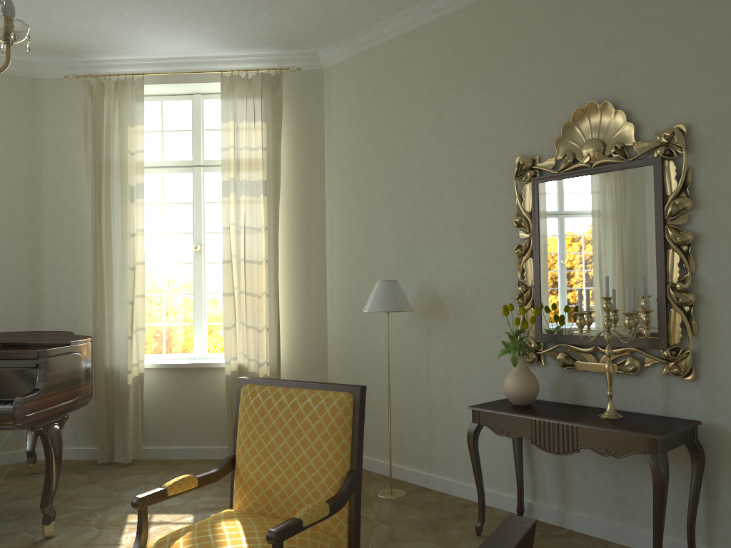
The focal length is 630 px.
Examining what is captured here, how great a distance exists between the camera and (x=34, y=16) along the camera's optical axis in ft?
15.7

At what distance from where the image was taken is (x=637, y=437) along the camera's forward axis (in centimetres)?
304

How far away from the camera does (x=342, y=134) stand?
5516mm

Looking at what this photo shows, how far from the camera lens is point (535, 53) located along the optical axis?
408 centimetres

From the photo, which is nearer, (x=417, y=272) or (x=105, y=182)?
(x=417, y=272)

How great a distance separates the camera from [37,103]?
230 inches

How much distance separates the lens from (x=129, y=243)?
5.51 meters

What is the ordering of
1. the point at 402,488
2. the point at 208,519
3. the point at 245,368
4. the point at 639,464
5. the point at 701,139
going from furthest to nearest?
the point at 245,368 > the point at 402,488 > the point at 639,464 > the point at 701,139 > the point at 208,519

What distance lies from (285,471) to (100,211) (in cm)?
386

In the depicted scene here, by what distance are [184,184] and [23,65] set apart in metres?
1.74

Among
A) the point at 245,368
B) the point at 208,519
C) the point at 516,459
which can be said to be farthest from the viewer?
the point at 245,368

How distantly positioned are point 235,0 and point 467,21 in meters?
1.68

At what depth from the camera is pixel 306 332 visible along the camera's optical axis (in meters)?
5.65

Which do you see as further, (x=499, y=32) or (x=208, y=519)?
(x=499, y=32)

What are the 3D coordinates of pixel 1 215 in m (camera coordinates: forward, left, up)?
(5.64, 3.24, 0.52)

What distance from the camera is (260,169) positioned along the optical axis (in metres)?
5.56

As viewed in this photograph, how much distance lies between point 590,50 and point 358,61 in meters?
2.15

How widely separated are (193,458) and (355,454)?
3624mm

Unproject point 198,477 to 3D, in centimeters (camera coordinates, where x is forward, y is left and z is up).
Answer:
(265, 70, -85)

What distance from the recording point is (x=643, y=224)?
3505 mm

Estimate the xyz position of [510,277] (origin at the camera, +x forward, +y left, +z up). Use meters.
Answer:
(4.22, -0.96, -0.02)

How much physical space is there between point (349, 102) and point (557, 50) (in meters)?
2.00

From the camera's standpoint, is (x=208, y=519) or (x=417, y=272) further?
(x=417, y=272)
